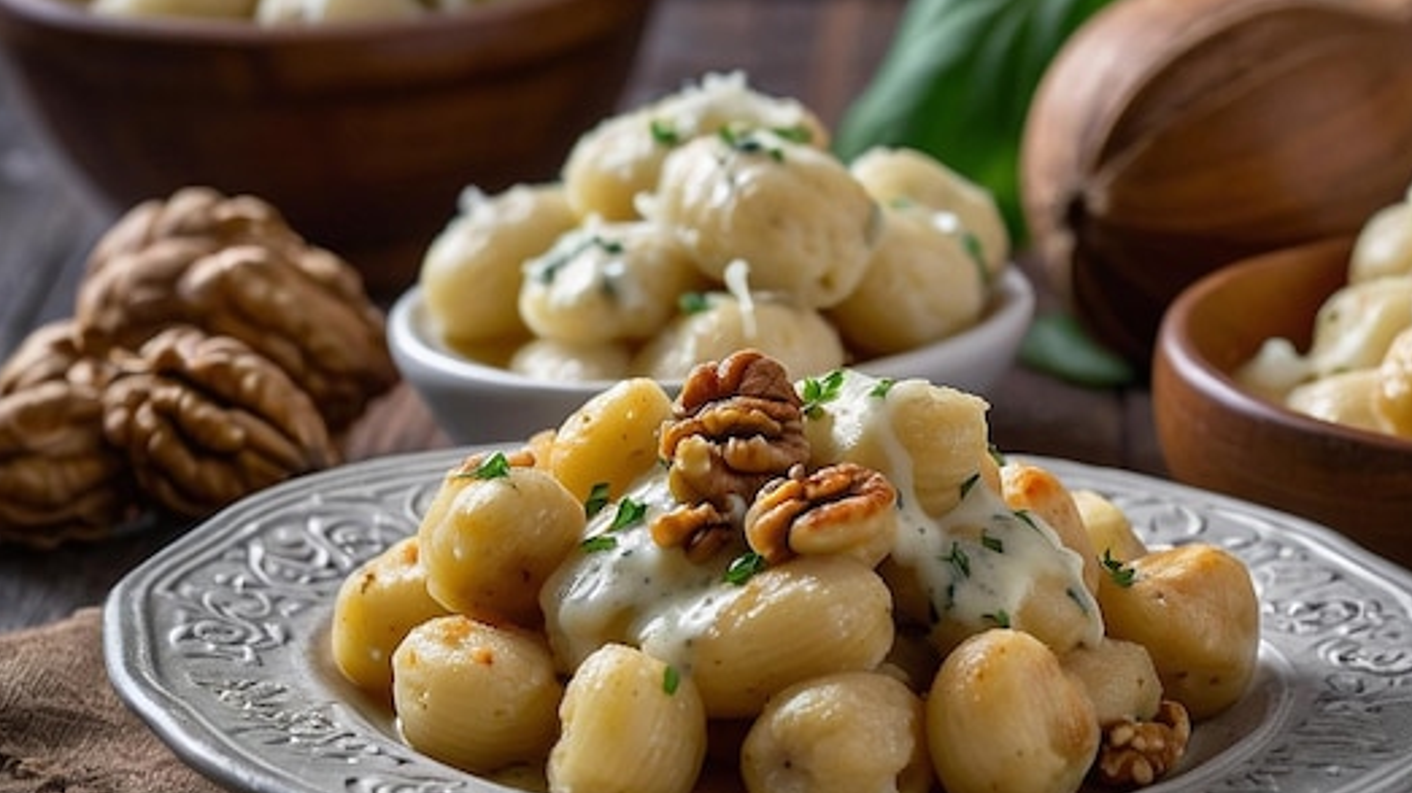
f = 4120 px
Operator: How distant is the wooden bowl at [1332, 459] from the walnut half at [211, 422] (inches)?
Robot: Approx. 8.9 inches.
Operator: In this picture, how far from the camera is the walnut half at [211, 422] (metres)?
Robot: Approx. 0.825 metres.
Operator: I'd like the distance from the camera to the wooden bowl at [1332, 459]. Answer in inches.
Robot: Approx. 29.8 inches.
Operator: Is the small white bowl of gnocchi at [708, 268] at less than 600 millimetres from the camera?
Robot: No.
